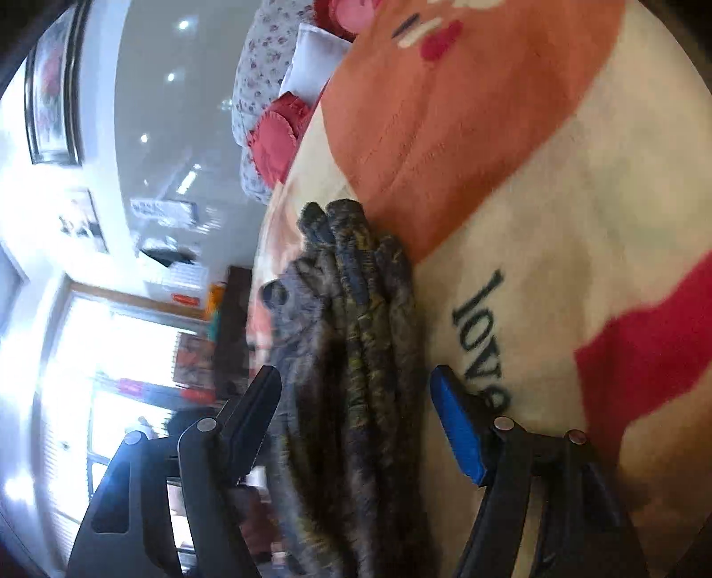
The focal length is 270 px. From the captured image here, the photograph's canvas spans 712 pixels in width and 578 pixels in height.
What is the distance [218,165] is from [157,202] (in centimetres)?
55.7

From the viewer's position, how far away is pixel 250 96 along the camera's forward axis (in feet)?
2.342

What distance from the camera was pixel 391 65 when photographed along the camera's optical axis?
14.1 cm

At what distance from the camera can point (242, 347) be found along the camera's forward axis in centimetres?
185.9

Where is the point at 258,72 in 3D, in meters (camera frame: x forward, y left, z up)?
(0.636, 0.317, 0.744)

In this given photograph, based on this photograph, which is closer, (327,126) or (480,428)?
(480,428)

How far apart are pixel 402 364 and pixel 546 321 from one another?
6.1 centimetres

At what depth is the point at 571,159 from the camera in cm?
6.8

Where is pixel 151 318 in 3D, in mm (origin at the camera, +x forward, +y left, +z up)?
(2098, 1926, -199)

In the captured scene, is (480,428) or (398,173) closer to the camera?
(480,428)

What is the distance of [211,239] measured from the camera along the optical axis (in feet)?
5.558

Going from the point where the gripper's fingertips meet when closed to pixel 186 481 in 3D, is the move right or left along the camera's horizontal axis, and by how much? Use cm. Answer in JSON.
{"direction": "left", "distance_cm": 4.3}

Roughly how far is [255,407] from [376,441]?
5.0 cm

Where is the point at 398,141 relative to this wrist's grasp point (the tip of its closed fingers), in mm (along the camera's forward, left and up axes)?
(9, -24, 126)

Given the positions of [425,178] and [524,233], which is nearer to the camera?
[524,233]

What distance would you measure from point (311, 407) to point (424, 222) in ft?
0.325

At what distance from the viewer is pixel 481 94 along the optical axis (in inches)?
3.54

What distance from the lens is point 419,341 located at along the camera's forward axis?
12.7cm

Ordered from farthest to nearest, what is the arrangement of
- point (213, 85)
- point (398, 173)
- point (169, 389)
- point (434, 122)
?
point (169, 389), point (213, 85), point (398, 173), point (434, 122)

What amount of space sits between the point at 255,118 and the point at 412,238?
969 millimetres

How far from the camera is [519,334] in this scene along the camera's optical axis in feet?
0.285

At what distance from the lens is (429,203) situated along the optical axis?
123mm

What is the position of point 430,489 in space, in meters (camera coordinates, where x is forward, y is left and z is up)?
(0.097, -0.033, -0.085)

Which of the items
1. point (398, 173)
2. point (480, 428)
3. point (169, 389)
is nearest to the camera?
point (480, 428)

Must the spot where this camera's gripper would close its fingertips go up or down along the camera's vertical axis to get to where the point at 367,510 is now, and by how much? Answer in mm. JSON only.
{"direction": "down", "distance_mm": 47}

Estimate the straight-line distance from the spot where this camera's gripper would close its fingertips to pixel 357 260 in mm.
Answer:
54

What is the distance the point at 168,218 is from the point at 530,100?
6.444 ft
